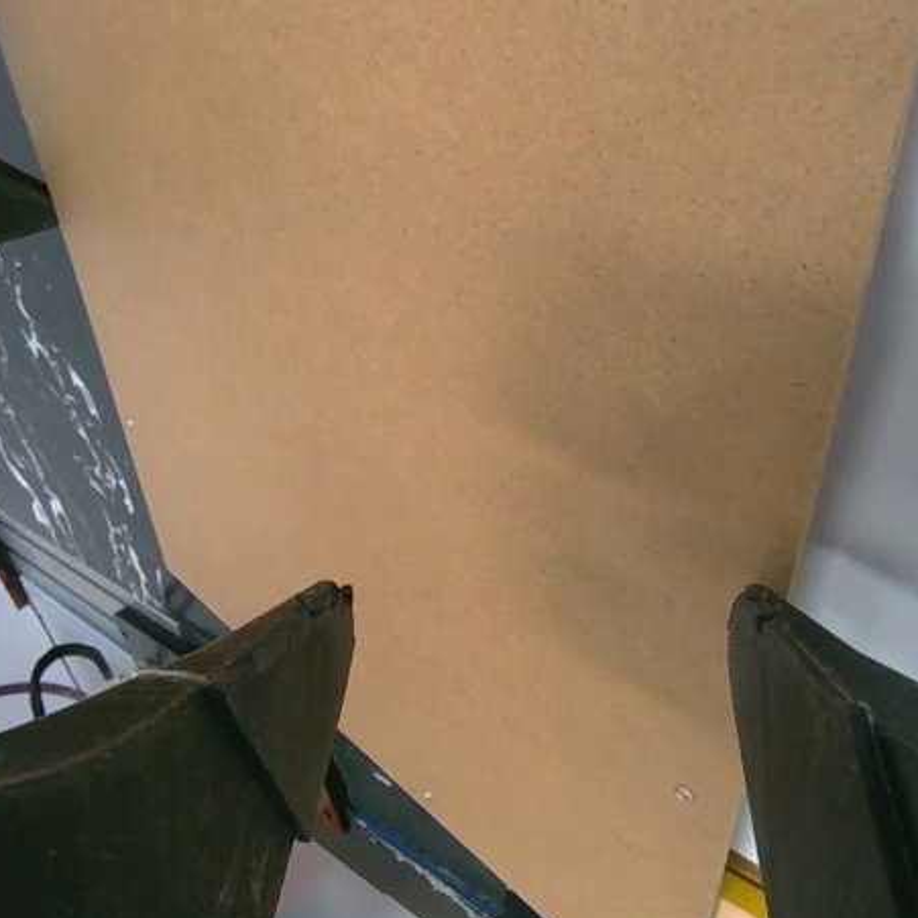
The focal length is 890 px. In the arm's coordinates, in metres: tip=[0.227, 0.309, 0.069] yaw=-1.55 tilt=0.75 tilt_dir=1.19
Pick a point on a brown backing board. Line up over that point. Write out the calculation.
Brown backing board: at (473, 233)
Where the gripper would land: (665, 500)
Gap right in the picture ≈ -0.051 m
Gap up in the picture ≈ 0.042 m
Picture right, in the arm's axes = (cos(yaw), sin(yaw)) = (cos(-1.55), sin(-1.55)) = (0.021, -1.000)
Picture up, in the arm's axes = (-sin(yaw), cos(yaw)) = (1.000, 0.021)
Move = gap right * picture right + gap up * picture up = -0.051 * (0.021, -1.000) + 0.042 * (1.000, 0.021) = (0.041, 0.052) m
New position = tip + move = (0.227, 0.309) + (0.041, 0.052) = (0.268, 0.361) m
Distance to move = sqrt(0.041^2 + 0.052^2) = 0.066 m
Lined up before the move (within 0.02 m)? 0.066 >= 0.02, so no
